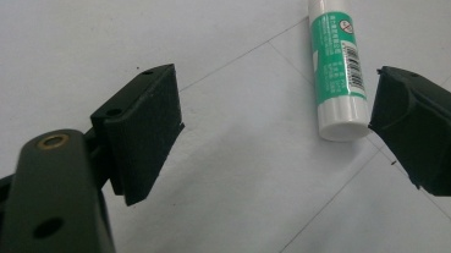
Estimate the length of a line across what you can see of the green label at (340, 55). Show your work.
True size ~ 2.2 cm
Edge pixels: (314, 59), (357, 54)
Size in pixels = sqrt((357 - 314)**2 + (59 - 54)**2) = 43 px
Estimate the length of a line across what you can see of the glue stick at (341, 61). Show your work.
True size ~ 2.4 cm
Edge pixels: (313, 65), (359, 60)
Size in pixels = sqrt((359 - 313)**2 + (65 - 60)**2) = 46 px
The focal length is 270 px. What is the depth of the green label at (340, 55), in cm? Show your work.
Depth = focal length * true size / size in pixels = 270 * 2.2 / 43 = 13.8 cm
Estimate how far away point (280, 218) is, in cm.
12.1
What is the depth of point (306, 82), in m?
0.158
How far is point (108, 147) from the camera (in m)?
0.073
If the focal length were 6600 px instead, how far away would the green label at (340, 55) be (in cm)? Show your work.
Depth = focal length * true size / size in pixels = 6600 * 2.2 / 43 = 337.7 cm
